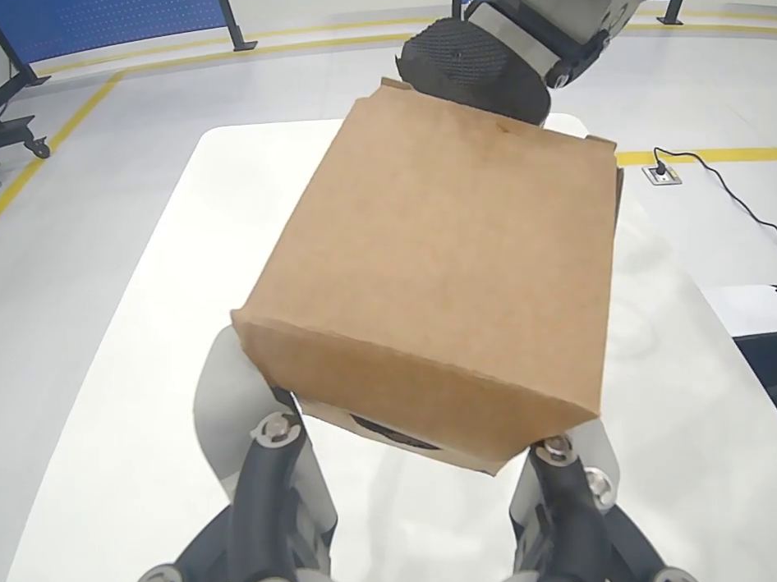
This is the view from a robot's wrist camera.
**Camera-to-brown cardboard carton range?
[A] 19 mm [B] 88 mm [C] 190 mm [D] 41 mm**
B

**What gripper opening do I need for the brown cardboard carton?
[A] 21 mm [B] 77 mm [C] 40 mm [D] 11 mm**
B

